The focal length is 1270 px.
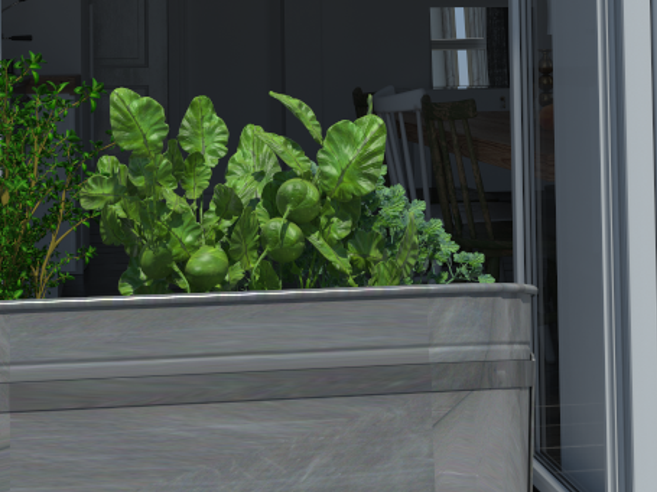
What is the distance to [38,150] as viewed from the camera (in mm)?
950

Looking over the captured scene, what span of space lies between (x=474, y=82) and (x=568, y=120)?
4.34 metres

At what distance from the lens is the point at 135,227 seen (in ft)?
3.21

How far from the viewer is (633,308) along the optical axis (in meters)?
2.22

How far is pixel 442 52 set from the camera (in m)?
8.05

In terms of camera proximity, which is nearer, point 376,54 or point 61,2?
point 61,2

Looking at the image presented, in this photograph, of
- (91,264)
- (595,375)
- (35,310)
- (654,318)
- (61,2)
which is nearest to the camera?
(35,310)

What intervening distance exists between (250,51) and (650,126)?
231 inches

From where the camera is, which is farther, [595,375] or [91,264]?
[595,375]

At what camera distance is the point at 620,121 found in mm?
2246

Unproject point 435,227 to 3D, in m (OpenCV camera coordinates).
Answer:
(0.08, -0.02, 1.00)

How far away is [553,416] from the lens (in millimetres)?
11188

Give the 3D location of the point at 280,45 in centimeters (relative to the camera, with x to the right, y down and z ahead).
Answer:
(-30, -125, 790)

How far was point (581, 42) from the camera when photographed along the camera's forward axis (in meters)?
12.6

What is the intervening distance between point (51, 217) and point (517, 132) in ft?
6.20

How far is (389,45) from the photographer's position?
802 centimetres

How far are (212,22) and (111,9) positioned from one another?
25.0 inches

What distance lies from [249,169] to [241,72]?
22.8 feet

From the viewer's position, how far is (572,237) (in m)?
12.1

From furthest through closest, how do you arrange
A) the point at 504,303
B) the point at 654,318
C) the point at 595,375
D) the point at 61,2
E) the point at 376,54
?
the point at 595,375 → the point at 376,54 → the point at 61,2 → the point at 654,318 → the point at 504,303

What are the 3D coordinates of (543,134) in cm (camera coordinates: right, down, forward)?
(193, -99, 1148)

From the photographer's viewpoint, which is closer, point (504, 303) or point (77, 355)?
point (77, 355)

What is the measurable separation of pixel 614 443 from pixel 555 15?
33.3 ft
